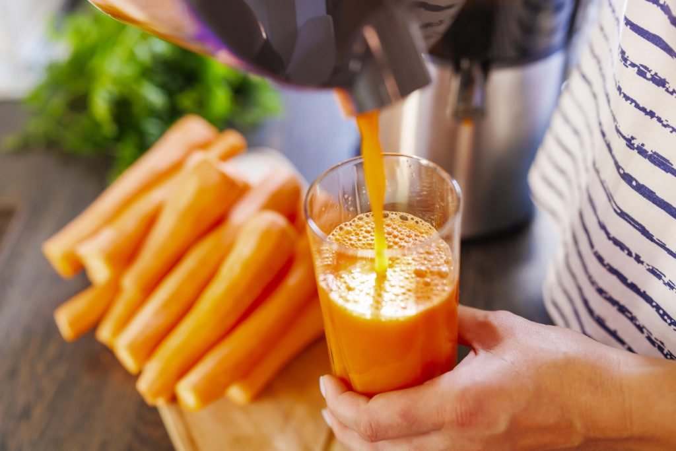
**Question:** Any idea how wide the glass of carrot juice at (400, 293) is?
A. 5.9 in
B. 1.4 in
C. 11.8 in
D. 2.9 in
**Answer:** D

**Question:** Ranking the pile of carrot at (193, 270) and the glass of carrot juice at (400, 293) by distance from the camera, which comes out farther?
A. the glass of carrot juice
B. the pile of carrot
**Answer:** B

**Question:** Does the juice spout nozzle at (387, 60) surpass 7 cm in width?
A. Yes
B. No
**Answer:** B

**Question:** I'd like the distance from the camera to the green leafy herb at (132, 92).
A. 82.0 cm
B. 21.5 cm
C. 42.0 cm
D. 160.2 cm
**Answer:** A

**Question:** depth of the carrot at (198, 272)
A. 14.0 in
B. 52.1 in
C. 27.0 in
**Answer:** C

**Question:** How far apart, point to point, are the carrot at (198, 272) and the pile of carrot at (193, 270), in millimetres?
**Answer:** 4 mm.

